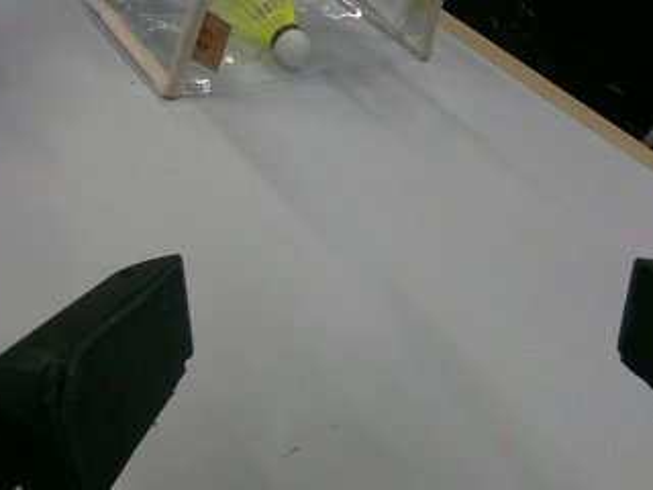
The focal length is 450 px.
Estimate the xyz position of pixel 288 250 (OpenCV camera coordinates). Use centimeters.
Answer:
(-1.9, 0.3, 23.5)

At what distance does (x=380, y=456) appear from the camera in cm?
17.4

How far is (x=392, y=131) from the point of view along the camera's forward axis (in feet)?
1.06

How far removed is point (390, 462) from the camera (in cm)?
17.3

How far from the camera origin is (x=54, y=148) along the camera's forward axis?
253 mm

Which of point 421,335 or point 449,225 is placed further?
point 449,225

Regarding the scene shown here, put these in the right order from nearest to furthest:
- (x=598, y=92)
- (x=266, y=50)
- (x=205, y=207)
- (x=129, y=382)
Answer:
(x=129, y=382)
(x=205, y=207)
(x=266, y=50)
(x=598, y=92)

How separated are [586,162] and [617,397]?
21.3 cm

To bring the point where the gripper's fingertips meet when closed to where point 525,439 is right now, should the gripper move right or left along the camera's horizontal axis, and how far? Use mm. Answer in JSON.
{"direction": "right", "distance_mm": 69}

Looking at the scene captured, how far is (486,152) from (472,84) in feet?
0.35

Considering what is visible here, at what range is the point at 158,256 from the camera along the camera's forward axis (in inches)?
8.62

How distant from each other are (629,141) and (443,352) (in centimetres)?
37.7

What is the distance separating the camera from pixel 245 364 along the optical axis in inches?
7.50

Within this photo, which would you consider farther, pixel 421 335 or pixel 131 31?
pixel 131 31

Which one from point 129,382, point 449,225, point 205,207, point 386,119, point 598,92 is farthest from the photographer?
point 598,92

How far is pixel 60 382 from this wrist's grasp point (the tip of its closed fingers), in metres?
0.08

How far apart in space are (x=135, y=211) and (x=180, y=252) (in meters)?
0.04

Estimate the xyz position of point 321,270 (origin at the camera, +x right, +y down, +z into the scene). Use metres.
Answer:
(-0.002, 0.013, 0.230)

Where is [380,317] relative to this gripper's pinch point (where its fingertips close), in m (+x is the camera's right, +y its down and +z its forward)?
(0.008, 0.029, 0.105)

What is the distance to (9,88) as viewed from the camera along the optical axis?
0.28 metres

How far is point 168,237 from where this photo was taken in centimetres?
22.7

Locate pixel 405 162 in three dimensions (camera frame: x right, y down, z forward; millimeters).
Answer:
(55, -57, 302)

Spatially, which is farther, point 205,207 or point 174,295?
point 205,207

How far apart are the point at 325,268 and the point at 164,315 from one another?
0.503ft

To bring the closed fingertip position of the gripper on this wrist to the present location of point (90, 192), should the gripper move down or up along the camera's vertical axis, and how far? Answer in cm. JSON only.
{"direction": "up", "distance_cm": 3.3}

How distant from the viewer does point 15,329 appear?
0.604 ft

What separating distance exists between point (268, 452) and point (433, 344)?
0.09 m
